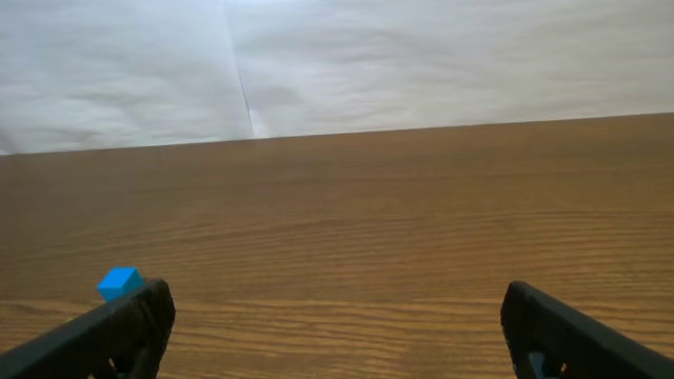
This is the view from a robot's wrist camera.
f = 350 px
To grasp the blue cube at (119, 283), the jaws have to slide left.
In the gripper's forward direction, the gap from the tips to the blue cube at (119, 283) measures 172 millimeters.
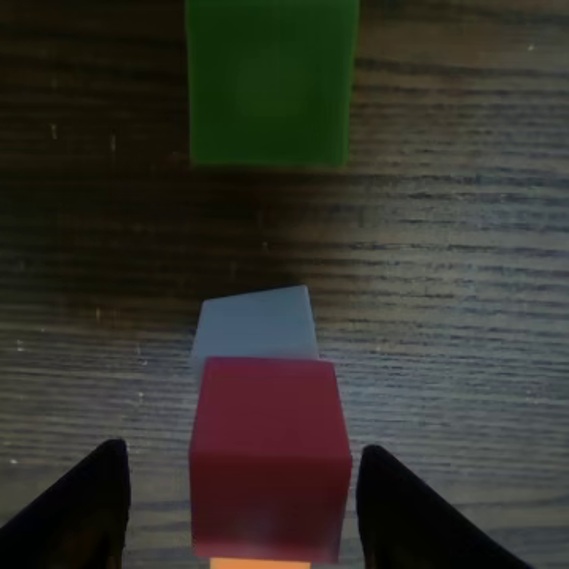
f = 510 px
In the gripper's forward direction, the gap from the tips to the green cube at (269, 79) measures 14 millimeters.
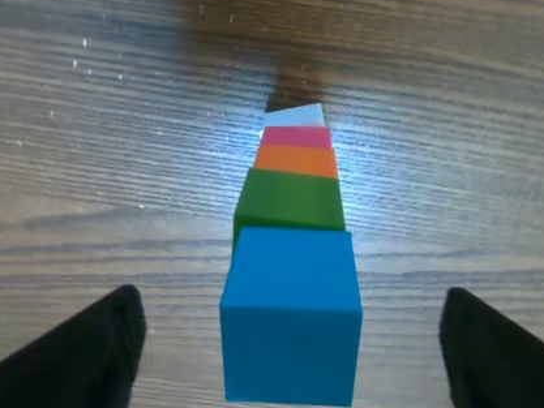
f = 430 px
In the gripper's forward direction, the gap from the tips to the pale cube at (298, 115) measures 106 millimeters.
